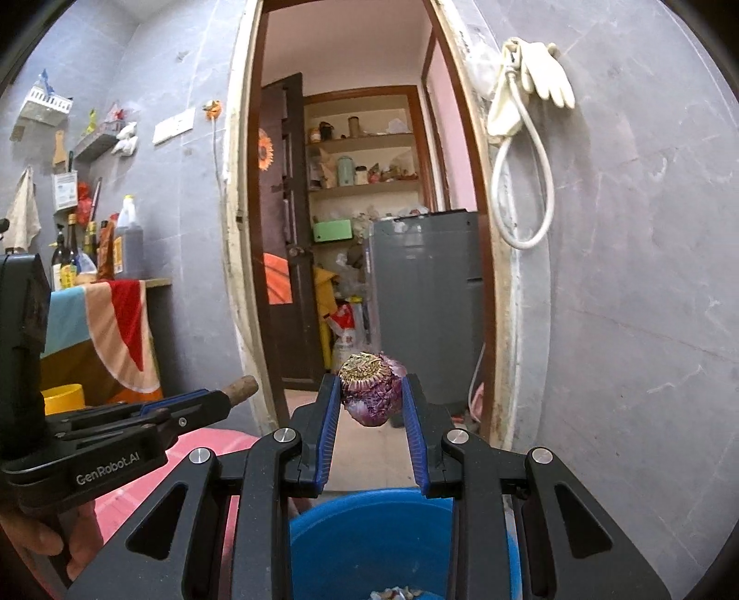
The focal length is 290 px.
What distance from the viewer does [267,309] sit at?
81.7cm

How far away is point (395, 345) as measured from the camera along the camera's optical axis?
1072 mm

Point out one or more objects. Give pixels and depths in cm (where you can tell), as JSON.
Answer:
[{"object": "brown scrap", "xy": [243, 385], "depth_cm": 17.5}, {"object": "yellow bowl", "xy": [63, 398]}]

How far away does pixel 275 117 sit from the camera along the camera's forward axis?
1.372m

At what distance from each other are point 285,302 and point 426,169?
1268mm

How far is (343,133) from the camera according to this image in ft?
5.982

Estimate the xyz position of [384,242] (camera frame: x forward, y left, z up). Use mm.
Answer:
(1014, -66, 239)

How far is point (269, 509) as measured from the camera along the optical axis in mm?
49

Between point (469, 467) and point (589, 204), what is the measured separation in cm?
62.3

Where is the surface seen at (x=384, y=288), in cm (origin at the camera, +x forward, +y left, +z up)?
(103.8, -6.3, 7.3)

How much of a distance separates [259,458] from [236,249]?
2.360 ft

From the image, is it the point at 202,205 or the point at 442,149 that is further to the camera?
the point at 442,149

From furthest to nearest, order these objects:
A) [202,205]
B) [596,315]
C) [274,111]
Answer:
[274,111] → [202,205] → [596,315]

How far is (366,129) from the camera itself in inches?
72.01

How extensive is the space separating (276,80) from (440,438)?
2.275 meters

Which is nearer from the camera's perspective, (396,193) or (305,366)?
(305,366)

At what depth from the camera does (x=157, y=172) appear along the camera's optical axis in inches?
24.95

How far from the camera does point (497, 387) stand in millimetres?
740
